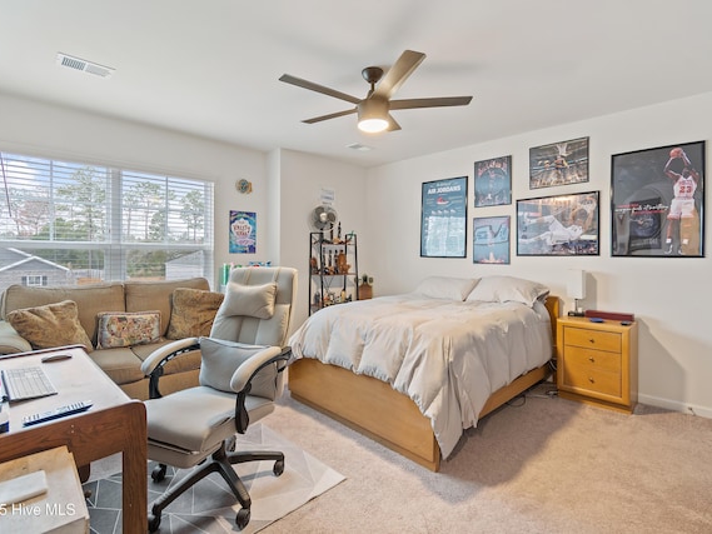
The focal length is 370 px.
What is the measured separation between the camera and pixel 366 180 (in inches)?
220

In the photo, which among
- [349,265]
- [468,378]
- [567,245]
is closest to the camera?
[468,378]

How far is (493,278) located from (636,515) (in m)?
2.34

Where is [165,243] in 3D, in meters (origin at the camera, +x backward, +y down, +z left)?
(-4.04, -0.25, 2.03)

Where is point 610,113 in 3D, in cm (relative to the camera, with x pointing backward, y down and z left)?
(-336, -139, -230)

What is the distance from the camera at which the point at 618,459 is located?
2.31m

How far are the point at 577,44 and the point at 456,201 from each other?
2342 millimetres

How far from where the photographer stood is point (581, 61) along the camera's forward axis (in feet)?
8.10

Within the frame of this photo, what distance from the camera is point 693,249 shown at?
117 inches

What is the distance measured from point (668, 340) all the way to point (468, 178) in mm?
2492

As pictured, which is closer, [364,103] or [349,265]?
[364,103]

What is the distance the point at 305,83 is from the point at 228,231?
8.66ft

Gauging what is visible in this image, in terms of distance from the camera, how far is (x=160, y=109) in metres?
3.38

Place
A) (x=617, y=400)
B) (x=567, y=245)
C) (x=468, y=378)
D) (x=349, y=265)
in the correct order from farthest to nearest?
1. (x=349, y=265)
2. (x=567, y=245)
3. (x=617, y=400)
4. (x=468, y=378)

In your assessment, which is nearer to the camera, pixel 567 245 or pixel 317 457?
pixel 317 457

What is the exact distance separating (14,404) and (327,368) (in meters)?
1.91

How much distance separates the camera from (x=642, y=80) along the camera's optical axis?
2.73 metres

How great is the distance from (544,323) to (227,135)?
12.4ft

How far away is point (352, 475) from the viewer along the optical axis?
2.17 m

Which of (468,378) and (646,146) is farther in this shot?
(646,146)

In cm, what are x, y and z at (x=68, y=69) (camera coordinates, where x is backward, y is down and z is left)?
(-265, -138, 201)

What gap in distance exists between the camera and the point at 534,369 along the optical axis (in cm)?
331

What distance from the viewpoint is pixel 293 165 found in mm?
4688
